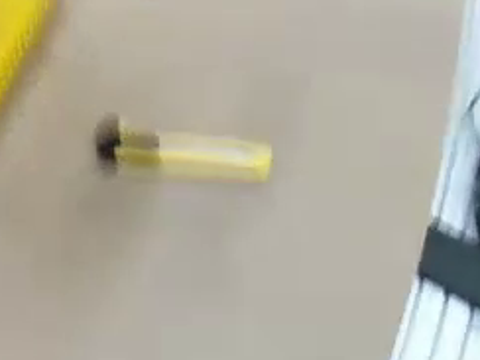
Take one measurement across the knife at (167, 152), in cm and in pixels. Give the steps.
Physical size ≈ 14.4 cm
Edge pixels: (96, 141), (270, 170)
Size in pixels = √((270 - 96)² + (170 - 141)²) = 176 px
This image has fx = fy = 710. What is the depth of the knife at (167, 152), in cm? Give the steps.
Depth = focal length × physical size / size in pixels = 710 × 14.4 / 176 = 58.1 cm
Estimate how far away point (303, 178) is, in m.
0.570
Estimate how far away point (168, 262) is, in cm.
55.0
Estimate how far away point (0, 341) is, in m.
0.535
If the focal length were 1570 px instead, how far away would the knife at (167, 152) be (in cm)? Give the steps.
Depth = focal length × physical size / size in pixels = 1570 × 14.4 / 176 = 128.5 cm
